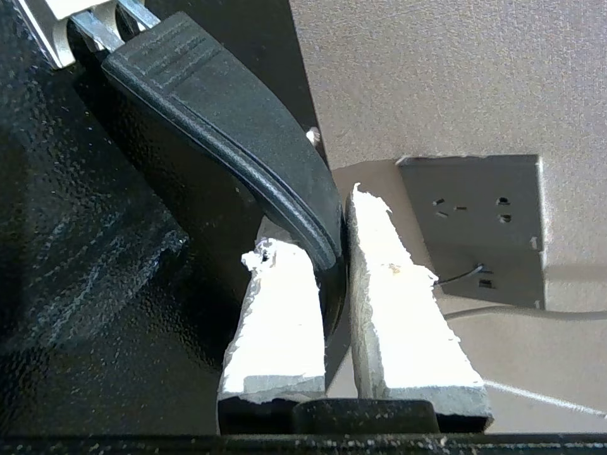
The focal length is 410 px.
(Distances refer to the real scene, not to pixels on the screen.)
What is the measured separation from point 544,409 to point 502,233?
322 millimetres

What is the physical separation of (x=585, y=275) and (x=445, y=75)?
192 millimetres

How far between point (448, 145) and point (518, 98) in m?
0.054

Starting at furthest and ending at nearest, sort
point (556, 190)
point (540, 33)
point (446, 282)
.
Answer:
point (446, 282) → point (556, 190) → point (540, 33)

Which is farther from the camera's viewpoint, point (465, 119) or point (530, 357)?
point (530, 357)

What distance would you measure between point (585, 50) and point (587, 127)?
45mm

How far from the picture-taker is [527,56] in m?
0.212

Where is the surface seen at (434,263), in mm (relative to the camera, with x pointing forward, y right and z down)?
(374, 119, 33)

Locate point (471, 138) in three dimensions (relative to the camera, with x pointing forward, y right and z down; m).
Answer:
(0.264, 0.108, -0.058)

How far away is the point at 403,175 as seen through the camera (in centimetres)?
30.8

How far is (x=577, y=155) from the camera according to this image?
24.1 cm

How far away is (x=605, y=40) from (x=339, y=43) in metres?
0.137

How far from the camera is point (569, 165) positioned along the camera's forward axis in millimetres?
247

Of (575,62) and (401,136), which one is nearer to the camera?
(575,62)

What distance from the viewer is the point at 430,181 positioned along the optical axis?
301mm

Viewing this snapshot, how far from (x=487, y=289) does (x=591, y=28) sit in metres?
0.234

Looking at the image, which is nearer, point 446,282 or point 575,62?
point 575,62

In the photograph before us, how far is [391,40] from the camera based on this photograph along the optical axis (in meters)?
0.239

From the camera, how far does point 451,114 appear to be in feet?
0.845

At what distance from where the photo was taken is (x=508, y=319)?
1.328ft

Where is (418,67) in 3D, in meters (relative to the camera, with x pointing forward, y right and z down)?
(0.243, 0.068, -0.095)

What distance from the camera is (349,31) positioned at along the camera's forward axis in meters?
0.246

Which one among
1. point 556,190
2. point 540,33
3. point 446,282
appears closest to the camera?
point 540,33
